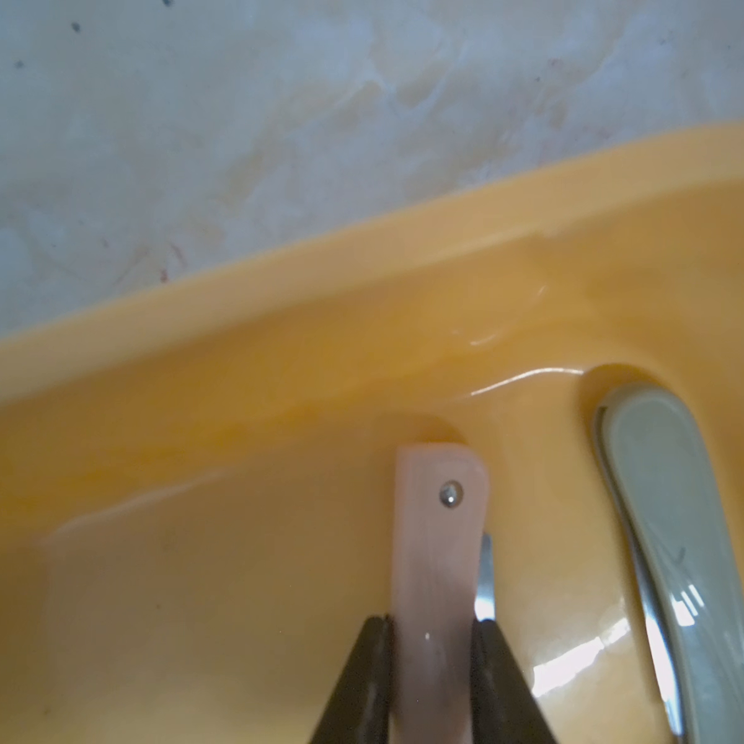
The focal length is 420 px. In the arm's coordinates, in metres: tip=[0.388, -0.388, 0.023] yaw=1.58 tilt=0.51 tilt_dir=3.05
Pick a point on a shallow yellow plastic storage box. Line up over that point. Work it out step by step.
Shallow yellow plastic storage box: at (100, 504)
Going straight down, the gripper lands at: (411, 618)
Gap right in the image ≈ -0.067 m
Gap up in the image ≈ 0.026 m
Image right, in the arm's axes = (cos(yaw), sin(yaw)) = (cos(1.58), sin(1.58)) = (-0.009, 1.000)
Image up, in the arm's axes = (-sin(yaw), cos(yaw)) = (-1.000, -0.009)
Move = gap right × image right + gap up × image up = -0.067 × (-0.009, 1.000) + 0.026 × (-1.000, -0.009) = (-0.025, -0.067) m
New position = tip + move = (0.388, -0.388) + (-0.025, -0.067) = (0.363, -0.455) m
Distance to move = √((-0.025)² + (-0.067)²) = 0.072 m
Lined up before the move (within 0.02 m)? 0.072 ≥ 0.02, so no
